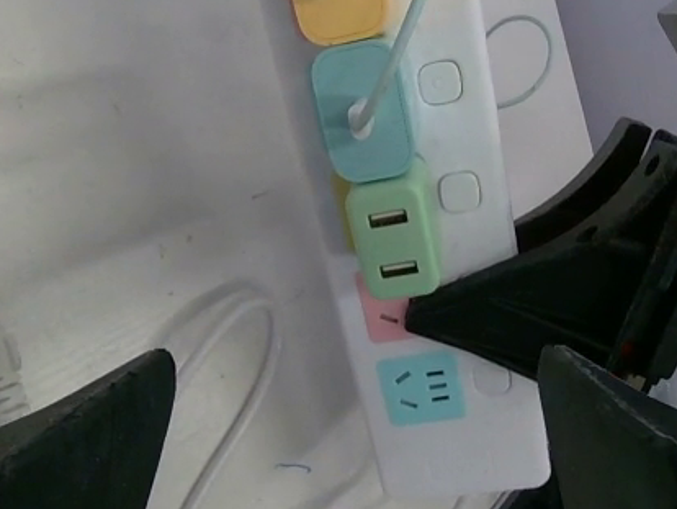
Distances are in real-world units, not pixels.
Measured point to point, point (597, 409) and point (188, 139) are 248mm apart.
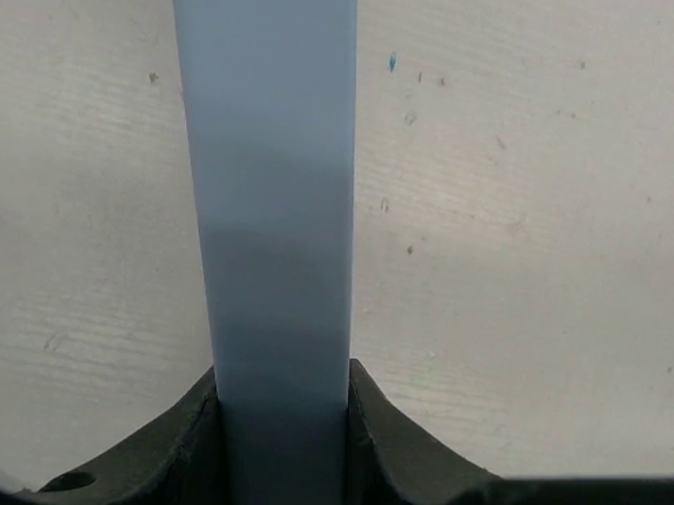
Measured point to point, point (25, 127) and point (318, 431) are 133mm apart.
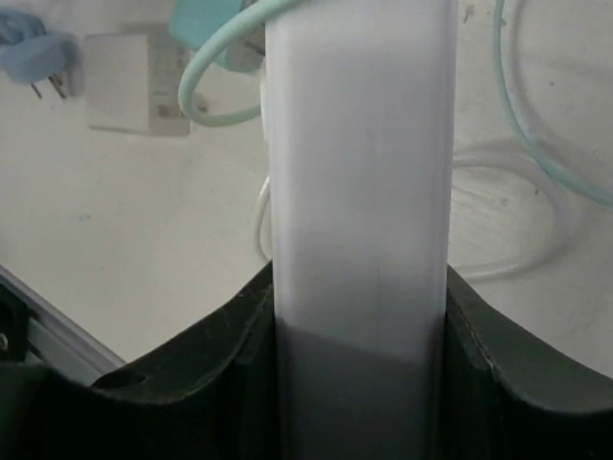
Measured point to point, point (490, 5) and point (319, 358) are 178mm apart.
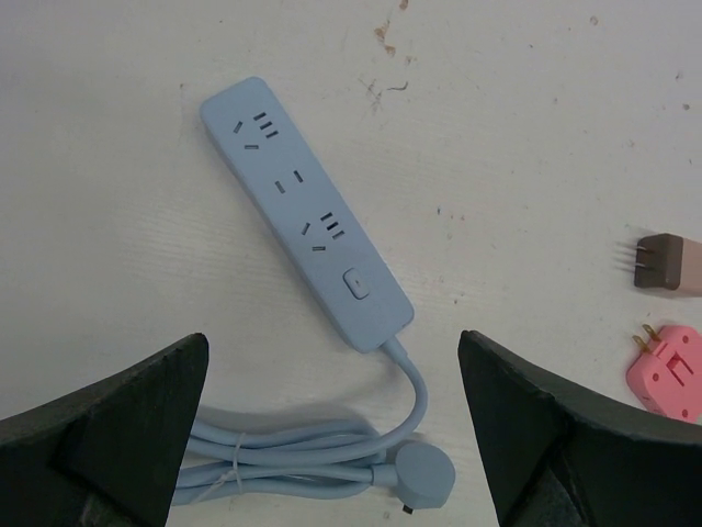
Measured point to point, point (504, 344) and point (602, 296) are 91mm apart.
